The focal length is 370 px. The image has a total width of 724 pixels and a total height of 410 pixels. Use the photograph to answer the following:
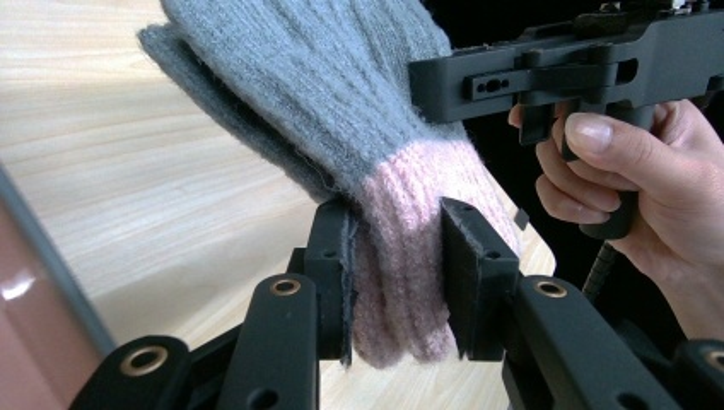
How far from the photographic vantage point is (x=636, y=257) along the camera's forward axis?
0.691 feet

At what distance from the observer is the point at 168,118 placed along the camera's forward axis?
0.283 meters

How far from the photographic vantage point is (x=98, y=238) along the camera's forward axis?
214 mm

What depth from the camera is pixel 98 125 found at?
0.813 ft

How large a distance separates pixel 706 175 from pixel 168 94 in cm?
34.1

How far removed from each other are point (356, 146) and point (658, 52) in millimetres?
118

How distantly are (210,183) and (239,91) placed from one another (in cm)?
21.4

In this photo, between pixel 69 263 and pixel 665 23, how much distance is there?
0.287 meters

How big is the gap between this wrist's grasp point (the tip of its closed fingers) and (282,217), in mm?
199

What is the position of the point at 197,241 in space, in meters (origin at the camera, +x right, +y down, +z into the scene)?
(-0.110, 0.024, 0.247)

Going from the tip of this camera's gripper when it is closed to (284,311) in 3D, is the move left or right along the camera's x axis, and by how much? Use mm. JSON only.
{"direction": "left", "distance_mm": 22}

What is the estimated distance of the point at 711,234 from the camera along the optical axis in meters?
0.175

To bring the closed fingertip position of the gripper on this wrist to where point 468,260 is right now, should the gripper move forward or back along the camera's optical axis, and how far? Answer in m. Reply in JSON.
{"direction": "back", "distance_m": 0.038}

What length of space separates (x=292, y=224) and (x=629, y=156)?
0.743 ft

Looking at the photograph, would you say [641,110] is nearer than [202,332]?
Yes

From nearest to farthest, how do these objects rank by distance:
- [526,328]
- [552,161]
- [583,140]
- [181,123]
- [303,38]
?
[526,328] < [303,38] < [583,140] < [552,161] < [181,123]

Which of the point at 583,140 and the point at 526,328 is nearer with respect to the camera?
the point at 526,328

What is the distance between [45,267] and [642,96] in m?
0.285

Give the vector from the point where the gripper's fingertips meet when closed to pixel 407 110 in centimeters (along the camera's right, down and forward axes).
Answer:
(0.6, -4.1, 1.8)

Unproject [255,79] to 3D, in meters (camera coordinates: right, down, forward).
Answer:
(-0.024, -0.028, 0.082)

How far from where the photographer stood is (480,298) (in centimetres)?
7.2

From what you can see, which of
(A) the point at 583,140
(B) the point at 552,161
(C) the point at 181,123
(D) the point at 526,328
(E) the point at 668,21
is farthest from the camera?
(C) the point at 181,123

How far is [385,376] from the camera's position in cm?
27.8

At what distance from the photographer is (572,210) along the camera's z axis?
0.201 metres

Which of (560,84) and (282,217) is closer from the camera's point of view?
(560,84)

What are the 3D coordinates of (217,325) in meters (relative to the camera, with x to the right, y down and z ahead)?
(-0.089, 0.074, 0.228)

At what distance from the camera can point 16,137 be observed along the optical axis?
215mm
